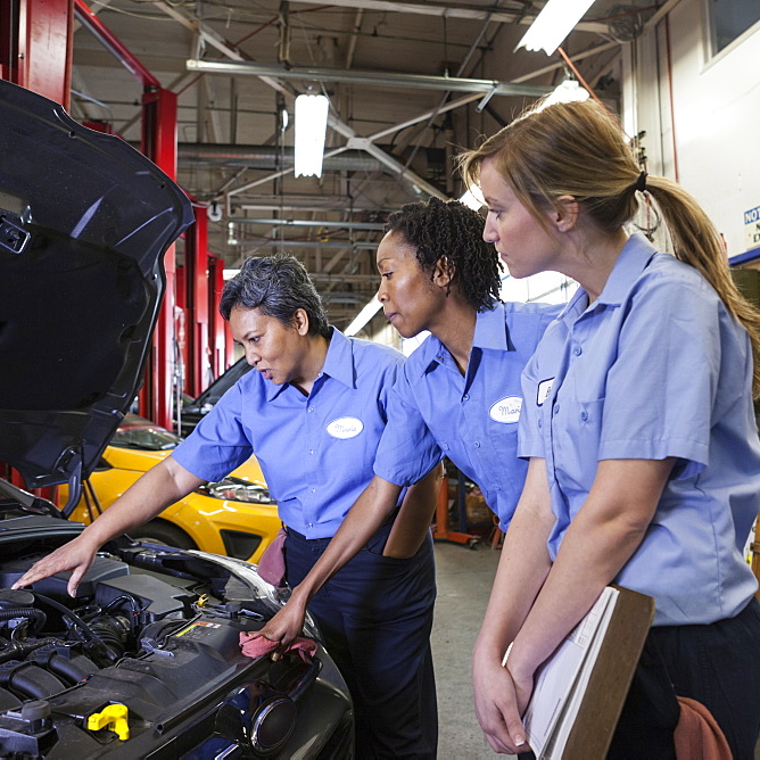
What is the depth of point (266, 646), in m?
1.51
